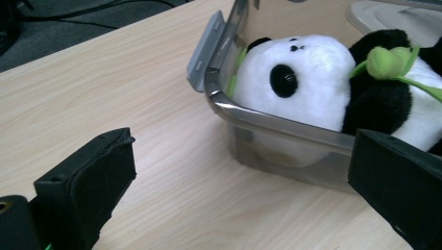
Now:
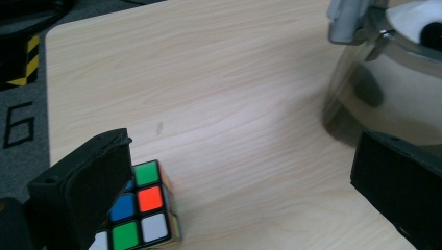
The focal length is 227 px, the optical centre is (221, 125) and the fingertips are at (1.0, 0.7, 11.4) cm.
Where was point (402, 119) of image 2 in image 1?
[270, 150]
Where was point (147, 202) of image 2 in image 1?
out of view
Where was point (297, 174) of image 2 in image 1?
[207, 204]
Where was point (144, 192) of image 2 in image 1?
out of view
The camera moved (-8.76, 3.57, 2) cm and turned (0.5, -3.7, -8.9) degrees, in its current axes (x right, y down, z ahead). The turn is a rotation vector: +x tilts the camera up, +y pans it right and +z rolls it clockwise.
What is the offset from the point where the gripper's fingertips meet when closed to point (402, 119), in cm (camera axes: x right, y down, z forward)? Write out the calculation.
Match in image 1: (270, 150)
Lens distortion: small
Corrected for the turn = (270, 150) rotated by (-0.5, 3.7, 8.9) degrees = (281, 161)
Parallax in x = 281 - 402 = -121 px
Pixels from centre = 281 - 221 = 60 px
Depth = (focal length * move right - pixels from centre * move ahead) / parallax = (227 * (-8.76) - 60 * 2) / (-121) = (-1988.52 - 120) / (-121) = -2108.52 / (-121) = 17.4 cm
Right of the camera ≈ 14.1 cm
Down from the camera ≈ -0.5 cm
Offset = (right, down, depth) - fingertips = (14.1, -0.5, 17.4) - (1.0, 0.7, 11.4) = (13.1, -1.2, 6.0) cm
Between the fingers? no
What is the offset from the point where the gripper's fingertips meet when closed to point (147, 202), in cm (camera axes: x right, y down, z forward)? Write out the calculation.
Match in image 1: out of view, so can't triangulate
Depth ≈ 15.3 cm
Right of the camera = (x - centre x) * depth / focal length = (147 - 221) * 15.3 / 227 = -5.0 cm
Down from the camera = (y - centre y) * depth / focal length = (202 - 125) * 15.3 / 227 = 5.2 cm
Offset = (right, down, depth) - fingertips = (-5.0, 5.2, 15.3) - (1.0, 0.7, 11.4) = (-6.0, 4.5, 3.9) cm
Between the fingers? no
